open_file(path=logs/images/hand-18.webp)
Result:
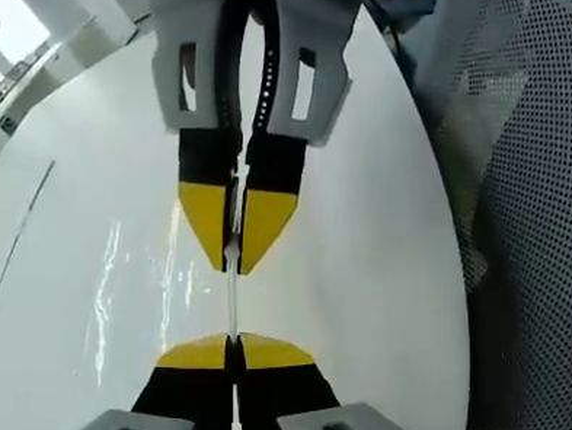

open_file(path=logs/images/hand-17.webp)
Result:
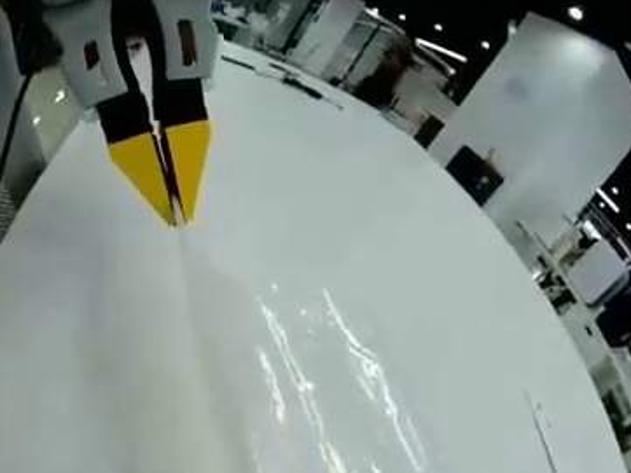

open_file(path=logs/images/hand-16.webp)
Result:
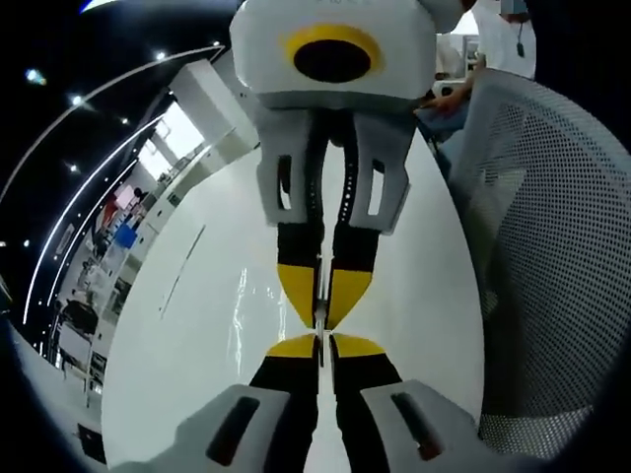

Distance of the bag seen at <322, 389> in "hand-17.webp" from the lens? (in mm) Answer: 230 millimetres
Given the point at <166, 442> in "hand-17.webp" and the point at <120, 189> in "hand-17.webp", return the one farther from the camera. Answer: The point at <120, 189> in "hand-17.webp"
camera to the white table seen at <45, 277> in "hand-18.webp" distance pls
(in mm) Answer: 288 millimetres
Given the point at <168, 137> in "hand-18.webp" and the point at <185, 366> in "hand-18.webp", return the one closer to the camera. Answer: The point at <185, 366> in "hand-18.webp"
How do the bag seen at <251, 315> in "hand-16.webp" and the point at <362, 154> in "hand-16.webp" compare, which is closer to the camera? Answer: The point at <362, 154> in "hand-16.webp"
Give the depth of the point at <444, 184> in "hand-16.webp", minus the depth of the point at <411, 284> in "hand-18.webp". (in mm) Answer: 62 millimetres
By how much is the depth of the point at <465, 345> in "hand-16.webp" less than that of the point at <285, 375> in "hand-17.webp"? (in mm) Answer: 98 millimetres
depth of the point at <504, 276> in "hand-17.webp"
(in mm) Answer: 765 millimetres
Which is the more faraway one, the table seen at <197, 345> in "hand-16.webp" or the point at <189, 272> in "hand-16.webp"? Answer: The point at <189, 272> in "hand-16.webp"
